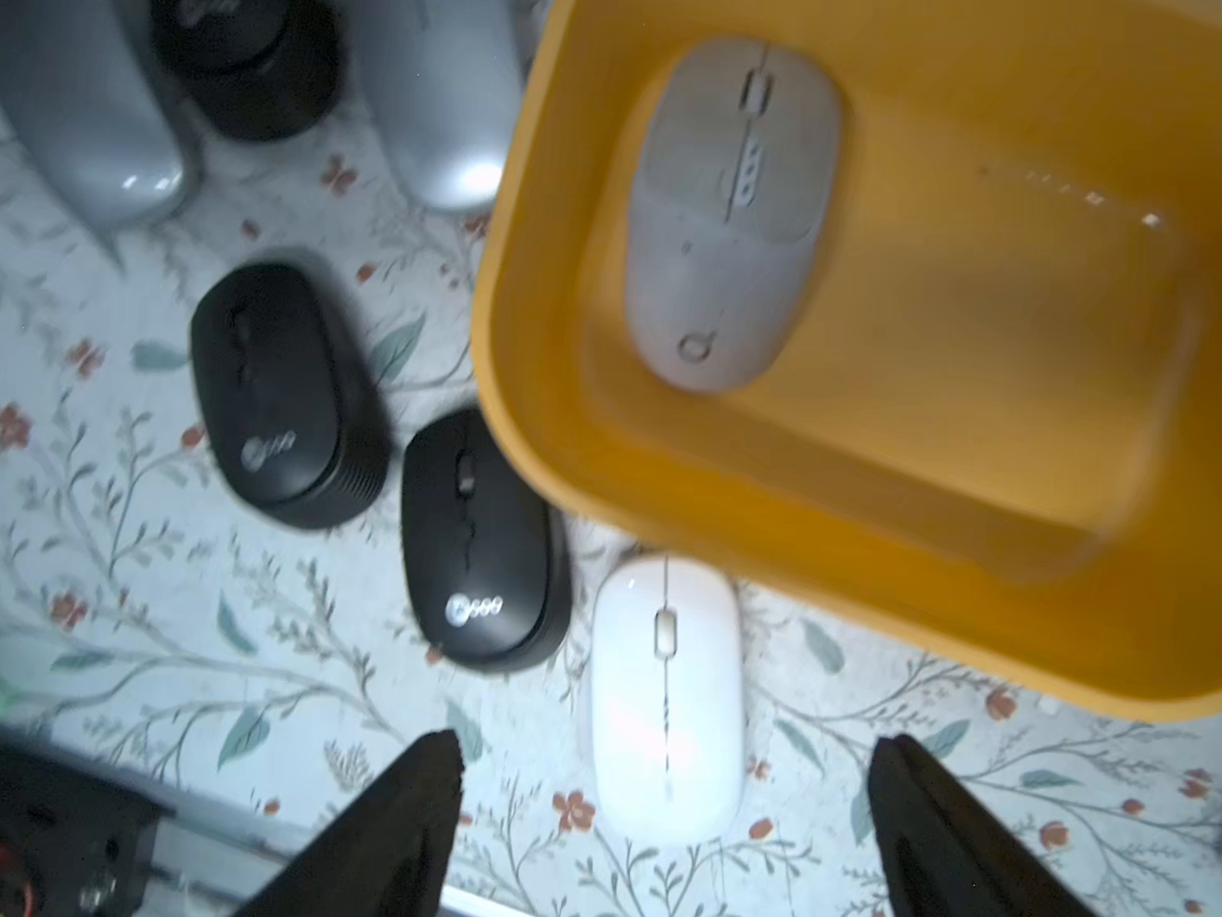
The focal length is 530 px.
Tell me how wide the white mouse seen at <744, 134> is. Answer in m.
approx. 0.060 m
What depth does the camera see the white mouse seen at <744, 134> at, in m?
approx. 0.165 m
